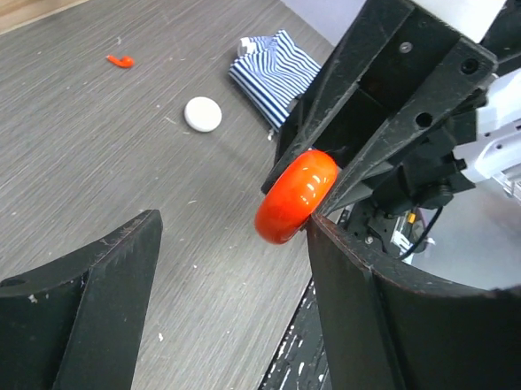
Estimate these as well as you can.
TCP approach offset of the white round case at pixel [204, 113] (meters) = 0.278
required lateral move for the white round case = left
the red earbud forward distance from tips along the tool axis (meters) = 0.323
the folded striped cloth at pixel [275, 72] distance from viewpoint (meters) = 0.545
the folded striped cloth left-right offset from the jaws (meters) = right by 0.060
